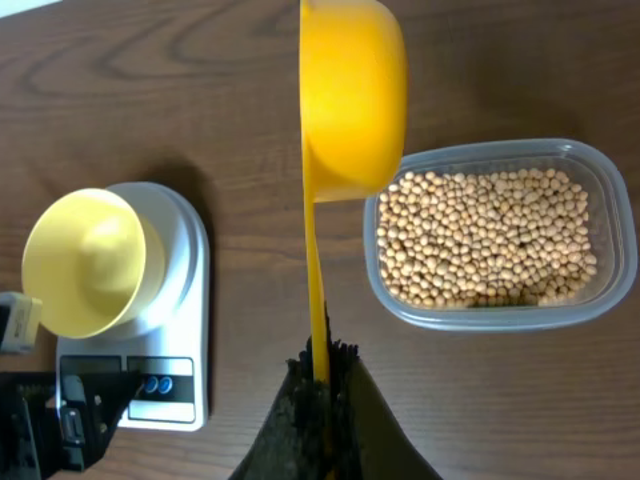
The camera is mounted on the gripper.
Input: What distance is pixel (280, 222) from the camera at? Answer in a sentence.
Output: The camera is 39.3 cm from pixel (280, 222).
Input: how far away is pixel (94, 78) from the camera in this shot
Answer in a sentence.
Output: Pixel (94, 78) sits about 48.2 cm away.
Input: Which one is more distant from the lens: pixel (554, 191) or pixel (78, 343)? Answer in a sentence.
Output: It's pixel (78, 343).
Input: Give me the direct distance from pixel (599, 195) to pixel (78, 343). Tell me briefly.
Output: 43.9 cm
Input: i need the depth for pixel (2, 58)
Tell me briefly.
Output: Somewhere near 52.8 cm.
